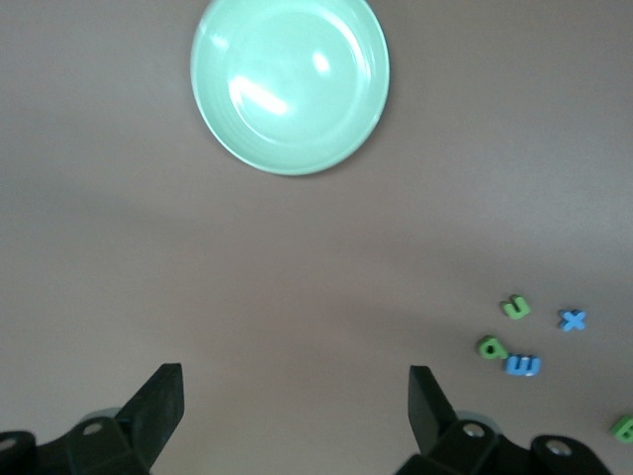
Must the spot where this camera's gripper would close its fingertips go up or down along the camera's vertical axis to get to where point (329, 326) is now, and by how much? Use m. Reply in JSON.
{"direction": "down", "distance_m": 0.039}

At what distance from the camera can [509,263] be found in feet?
1.454

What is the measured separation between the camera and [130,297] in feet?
1.514

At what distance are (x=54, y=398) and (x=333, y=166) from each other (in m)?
0.461

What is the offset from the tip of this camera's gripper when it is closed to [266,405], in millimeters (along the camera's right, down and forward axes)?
(-57, 145, 320)

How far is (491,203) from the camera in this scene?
43.0 centimetres

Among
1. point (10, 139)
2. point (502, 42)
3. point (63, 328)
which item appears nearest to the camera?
point (502, 42)

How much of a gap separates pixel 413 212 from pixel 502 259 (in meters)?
0.119

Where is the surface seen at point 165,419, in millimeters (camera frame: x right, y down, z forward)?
(-54, 63, 135)

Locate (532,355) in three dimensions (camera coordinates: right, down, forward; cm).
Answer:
(26.0, 13.9, 46.4)

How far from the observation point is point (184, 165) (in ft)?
1.410

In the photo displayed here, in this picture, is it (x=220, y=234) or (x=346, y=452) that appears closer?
(x=220, y=234)

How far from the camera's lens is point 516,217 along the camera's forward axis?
0.432m

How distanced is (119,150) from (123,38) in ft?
0.389

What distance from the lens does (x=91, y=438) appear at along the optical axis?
0.100 metres

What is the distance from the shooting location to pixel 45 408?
1.614 ft

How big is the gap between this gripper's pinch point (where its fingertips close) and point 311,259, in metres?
0.286

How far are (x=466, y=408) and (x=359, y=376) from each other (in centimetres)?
14.2

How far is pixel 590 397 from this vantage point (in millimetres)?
473

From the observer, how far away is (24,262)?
0.456m

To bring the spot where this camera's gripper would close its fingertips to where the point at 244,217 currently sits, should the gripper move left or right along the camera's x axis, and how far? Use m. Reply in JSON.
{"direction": "left", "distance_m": 0.075}

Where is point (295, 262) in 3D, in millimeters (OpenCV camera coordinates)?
(-28, 24, 448)

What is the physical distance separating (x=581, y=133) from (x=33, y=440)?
1.661 feet

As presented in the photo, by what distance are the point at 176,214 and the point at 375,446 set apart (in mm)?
383

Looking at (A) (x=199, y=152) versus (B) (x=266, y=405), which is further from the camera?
(B) (x=266, y=405)

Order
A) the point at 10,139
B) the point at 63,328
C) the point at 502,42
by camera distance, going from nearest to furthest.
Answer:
the point at 502,42 < the point at 10,139 < the point at 63,328

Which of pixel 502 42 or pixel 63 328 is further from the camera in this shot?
pixel 63 328
